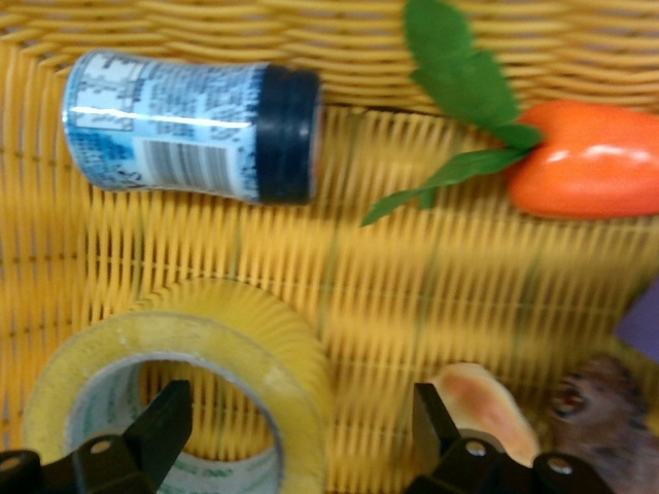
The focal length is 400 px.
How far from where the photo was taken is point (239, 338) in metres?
0.14

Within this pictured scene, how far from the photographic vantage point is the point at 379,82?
14.6 centimetres

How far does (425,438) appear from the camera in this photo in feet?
0.42

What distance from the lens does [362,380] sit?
186 mm

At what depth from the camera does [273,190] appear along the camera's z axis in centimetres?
13.2

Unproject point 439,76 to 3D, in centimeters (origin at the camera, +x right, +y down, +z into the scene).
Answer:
(3.6, -5.8, 13.4)

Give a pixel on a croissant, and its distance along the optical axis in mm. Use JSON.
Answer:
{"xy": [485, 407], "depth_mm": 160}

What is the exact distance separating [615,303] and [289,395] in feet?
0.47

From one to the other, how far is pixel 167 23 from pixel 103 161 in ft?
0.16

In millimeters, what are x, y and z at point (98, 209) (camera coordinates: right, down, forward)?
(-106, -18, 180)

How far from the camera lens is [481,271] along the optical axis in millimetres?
172

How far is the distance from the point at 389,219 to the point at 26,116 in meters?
0.15

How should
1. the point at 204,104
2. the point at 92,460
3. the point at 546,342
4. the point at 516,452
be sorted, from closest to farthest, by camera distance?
the point at 92,460, the point at 204,104, the point at 516,452, the point at 546,342

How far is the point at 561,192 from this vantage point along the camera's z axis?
0.440 ft

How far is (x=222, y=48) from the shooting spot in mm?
135

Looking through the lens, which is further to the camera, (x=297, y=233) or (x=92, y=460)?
(x=297, y=233)

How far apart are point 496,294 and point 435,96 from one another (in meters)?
0.09

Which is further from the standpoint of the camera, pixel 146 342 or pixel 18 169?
pixel 18 169
